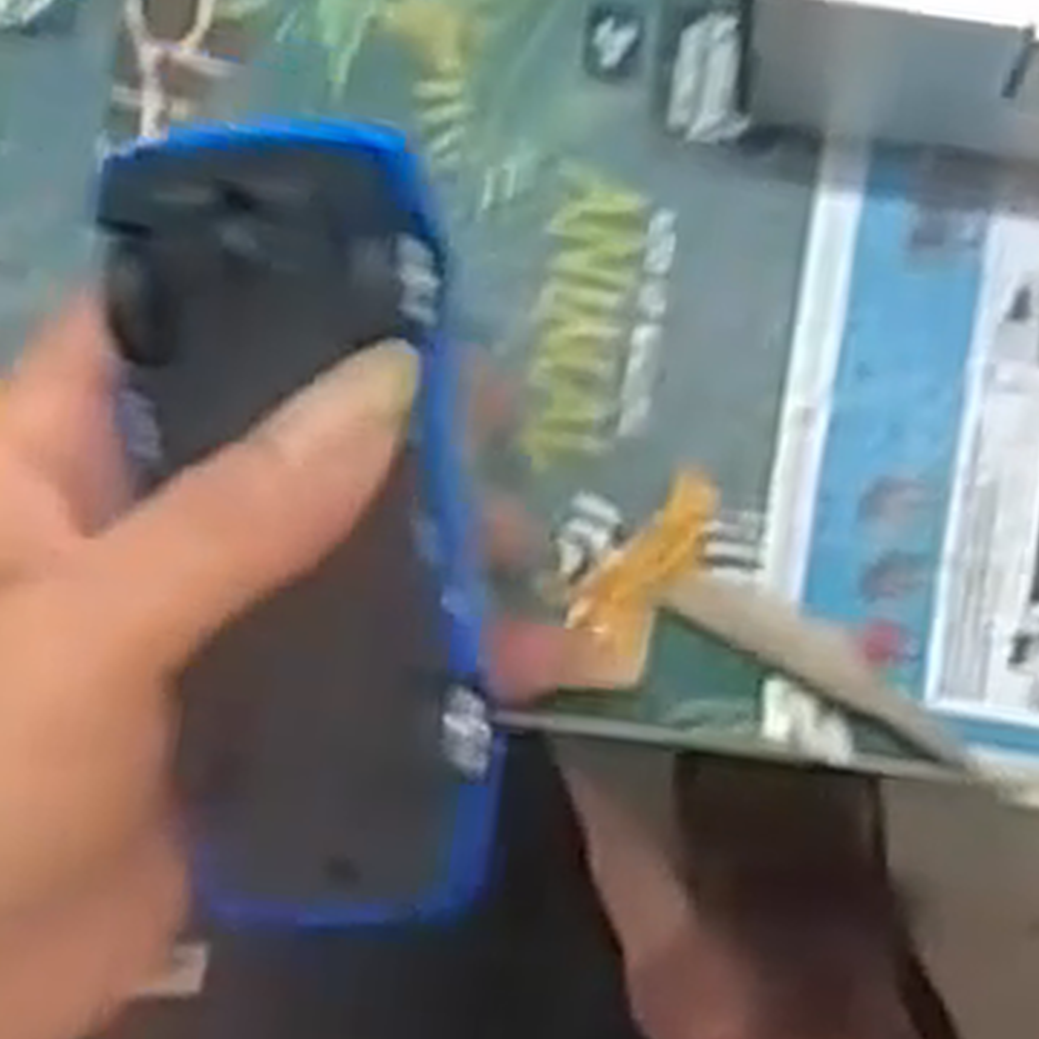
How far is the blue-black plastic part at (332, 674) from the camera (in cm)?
33.8
